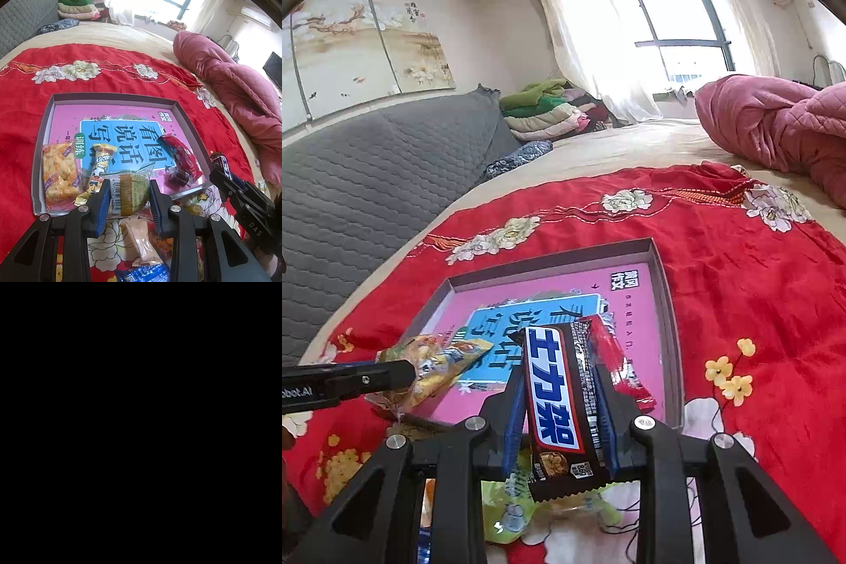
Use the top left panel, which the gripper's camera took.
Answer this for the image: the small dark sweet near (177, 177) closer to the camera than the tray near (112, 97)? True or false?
True.
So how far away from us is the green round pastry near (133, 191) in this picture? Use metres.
0.104
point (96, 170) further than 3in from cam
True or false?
True.
